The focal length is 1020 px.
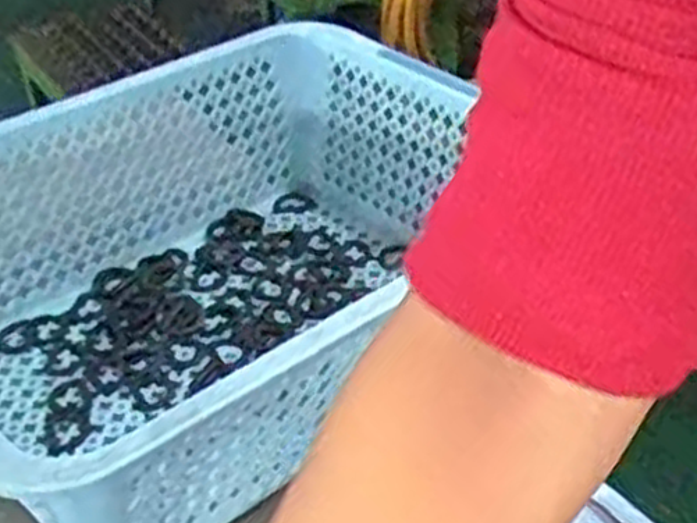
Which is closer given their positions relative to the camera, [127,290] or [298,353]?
[298,353]

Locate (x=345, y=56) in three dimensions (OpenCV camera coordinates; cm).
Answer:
(-0.1, -14.8, 75.8)

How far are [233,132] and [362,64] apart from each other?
106 millimetres

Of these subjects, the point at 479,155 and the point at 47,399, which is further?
the point at 47,399

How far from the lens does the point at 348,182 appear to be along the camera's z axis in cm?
77.4

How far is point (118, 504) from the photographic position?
436 mm

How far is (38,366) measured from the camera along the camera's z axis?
2.072 feet

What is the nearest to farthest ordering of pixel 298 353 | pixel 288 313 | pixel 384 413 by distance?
pixel 384 413 < pixel 298 353 < pixel 288 313

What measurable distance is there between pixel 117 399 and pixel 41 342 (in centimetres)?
7.9

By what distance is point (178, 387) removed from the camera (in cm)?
61.4

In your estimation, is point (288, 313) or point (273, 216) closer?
point (288, 313)

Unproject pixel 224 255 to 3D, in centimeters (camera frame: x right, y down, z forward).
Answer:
(-8.7, -0.4, 73.0)

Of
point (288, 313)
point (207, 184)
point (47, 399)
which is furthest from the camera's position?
point (207, 184)

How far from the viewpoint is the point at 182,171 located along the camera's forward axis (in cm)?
73.8

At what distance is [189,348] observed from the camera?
64.3 cm

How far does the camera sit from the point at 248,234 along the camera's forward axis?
758mm

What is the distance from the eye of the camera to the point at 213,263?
28.39 inches

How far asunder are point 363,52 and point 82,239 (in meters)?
0.24

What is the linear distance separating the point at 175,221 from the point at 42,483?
361 millimetres

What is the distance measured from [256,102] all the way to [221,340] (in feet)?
0.67

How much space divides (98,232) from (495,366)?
0.47 m

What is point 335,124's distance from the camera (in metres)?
0.78

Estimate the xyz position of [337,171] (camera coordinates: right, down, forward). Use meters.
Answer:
(-0.008, -0.067, 0.783)
